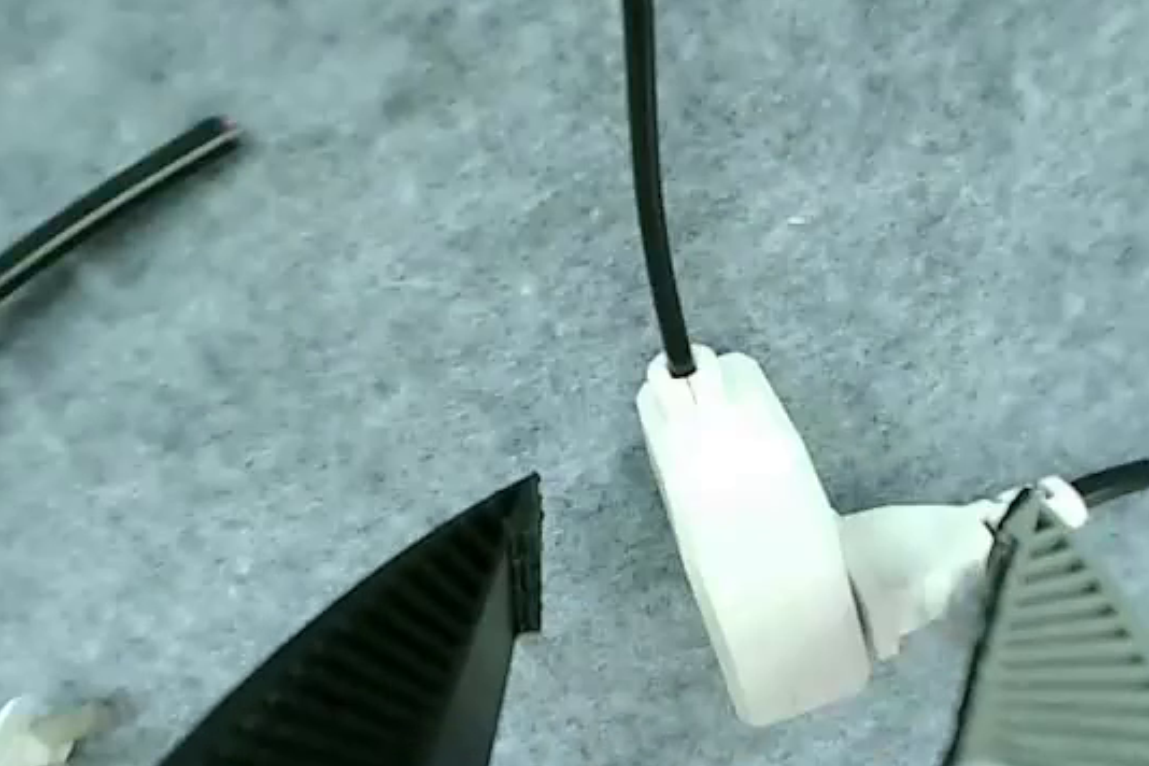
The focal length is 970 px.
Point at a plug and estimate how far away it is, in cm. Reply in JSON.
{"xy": [754, 519], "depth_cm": 13.2}
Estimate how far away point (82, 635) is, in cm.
16.6
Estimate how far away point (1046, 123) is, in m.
0.123
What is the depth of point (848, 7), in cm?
11.3
